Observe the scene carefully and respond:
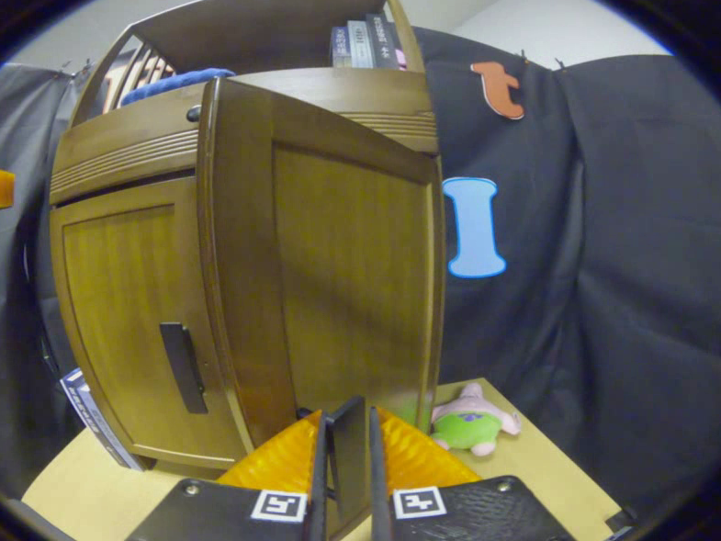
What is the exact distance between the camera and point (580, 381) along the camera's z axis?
0.730 m

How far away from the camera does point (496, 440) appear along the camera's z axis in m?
0.470

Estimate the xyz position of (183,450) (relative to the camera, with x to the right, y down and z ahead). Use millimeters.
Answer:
(-281, 322, 319)

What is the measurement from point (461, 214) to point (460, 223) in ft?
0.089

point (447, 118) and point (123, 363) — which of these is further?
point (447, 118)

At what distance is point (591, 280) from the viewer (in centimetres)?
71.2

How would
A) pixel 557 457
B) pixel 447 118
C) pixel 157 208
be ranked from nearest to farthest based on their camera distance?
pixel 157 208 < pixel 557 457 < pixel 447 118

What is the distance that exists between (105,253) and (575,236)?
3.595 ft

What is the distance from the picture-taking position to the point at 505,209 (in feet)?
2.344

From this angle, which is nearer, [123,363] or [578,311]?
[123,363]

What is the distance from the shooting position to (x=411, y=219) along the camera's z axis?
28.5 cm

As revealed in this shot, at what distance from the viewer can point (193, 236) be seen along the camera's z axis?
0.277m

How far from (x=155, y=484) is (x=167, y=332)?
0.418m

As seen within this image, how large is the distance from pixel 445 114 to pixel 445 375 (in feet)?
2.745

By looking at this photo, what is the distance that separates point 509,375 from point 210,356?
2.878 feet

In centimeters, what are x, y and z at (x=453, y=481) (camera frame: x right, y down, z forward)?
(3.3, 7.9, 7.1)

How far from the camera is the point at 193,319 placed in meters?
0.291

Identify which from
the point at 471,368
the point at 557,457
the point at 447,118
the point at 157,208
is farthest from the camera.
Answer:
the point at 471,368

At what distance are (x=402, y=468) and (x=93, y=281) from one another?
15.84 inches

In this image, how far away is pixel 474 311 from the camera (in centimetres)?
75.3

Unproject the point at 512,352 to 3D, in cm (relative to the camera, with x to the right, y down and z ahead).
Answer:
(47.5, 27.6, 79.1)

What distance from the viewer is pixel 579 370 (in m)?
0.743

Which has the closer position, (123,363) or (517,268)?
(123,363)
